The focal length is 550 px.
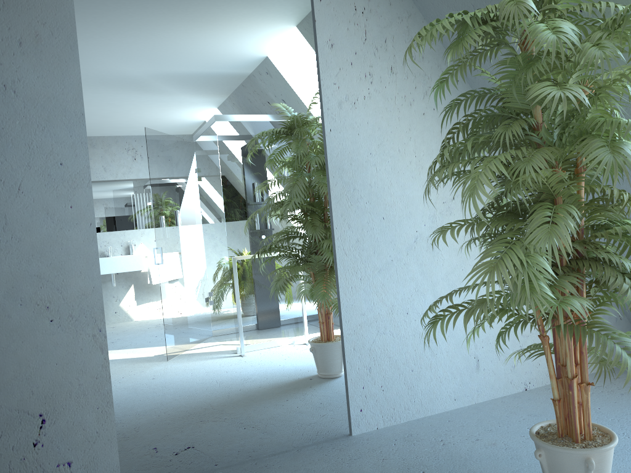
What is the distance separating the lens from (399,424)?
9.33 feet

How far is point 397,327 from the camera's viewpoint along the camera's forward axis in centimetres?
286

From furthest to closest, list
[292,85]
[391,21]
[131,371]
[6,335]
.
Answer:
[391,21] > [292,85] > [131,371] > [6,335]

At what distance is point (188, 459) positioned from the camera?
8.04 feet

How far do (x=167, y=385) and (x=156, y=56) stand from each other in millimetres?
1460

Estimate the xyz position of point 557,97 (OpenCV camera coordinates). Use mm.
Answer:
(657, -379, 1484)

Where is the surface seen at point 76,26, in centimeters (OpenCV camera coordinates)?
(-100, -88, 230)

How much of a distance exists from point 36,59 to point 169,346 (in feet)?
4.33

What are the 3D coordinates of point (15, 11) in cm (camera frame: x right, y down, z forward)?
(-121, -90, 220)

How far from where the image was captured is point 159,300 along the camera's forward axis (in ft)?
7.92

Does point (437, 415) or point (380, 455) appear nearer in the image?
point (380, 455)

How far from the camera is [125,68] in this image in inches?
93.4

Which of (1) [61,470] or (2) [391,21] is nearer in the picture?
(1) [61,470]

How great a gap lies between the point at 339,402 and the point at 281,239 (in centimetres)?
87

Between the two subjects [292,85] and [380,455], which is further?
[292,85]

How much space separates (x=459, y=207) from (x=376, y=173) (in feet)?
1.80

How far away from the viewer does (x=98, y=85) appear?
2328 millimetres

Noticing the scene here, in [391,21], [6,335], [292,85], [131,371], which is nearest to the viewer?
[6,335]

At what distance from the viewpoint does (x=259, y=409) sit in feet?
8.48

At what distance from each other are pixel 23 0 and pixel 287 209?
1.40 metres

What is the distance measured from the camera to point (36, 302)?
2211 millimetres

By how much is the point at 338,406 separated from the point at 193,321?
0.86 metres

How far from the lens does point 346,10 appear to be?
109 inches
